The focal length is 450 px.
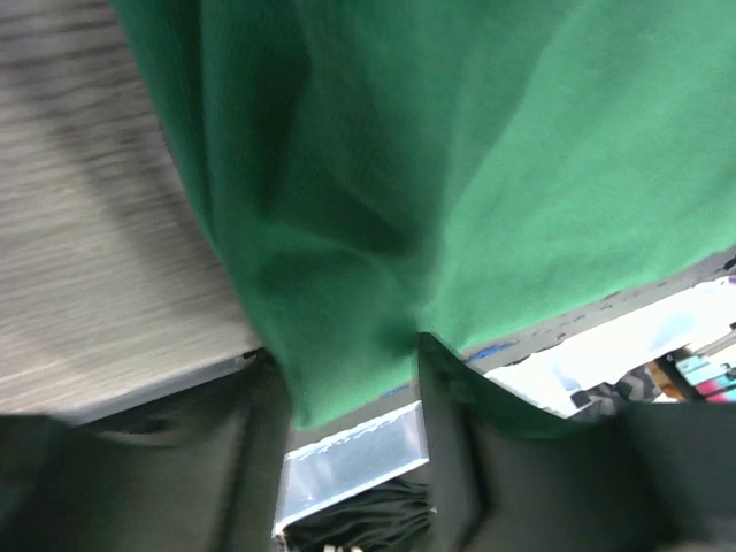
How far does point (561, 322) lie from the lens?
10.65 inches

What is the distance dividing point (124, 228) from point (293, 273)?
3.4cm

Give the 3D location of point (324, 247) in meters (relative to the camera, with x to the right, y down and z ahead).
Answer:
(-0.010, -0.007, 0.097)

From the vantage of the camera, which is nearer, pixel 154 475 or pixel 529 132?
pixel 154 475

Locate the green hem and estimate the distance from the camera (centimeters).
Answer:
(345, 368), 13.6 centimeters

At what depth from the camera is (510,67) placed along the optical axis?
0.256 ft

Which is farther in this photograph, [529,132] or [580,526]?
[529,132]

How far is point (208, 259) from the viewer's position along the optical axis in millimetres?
101

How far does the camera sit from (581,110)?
9.5cm

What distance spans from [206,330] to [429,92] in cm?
8.9

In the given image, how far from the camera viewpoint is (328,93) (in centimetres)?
6.9

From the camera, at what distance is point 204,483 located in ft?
0.207

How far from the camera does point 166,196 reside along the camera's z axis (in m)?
0.081

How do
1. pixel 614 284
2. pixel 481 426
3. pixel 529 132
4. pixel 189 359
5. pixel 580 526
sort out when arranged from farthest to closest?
pixel 614 284
pixel 189 359
pixel 529 132
pixel 481 426
pixel 580 526

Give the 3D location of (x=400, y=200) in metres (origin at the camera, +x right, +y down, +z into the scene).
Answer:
(0.006, -0.015, 0.089)

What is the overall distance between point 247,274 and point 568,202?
0.286 feet

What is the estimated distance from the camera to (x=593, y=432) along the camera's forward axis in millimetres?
43

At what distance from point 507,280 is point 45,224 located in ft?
0.405
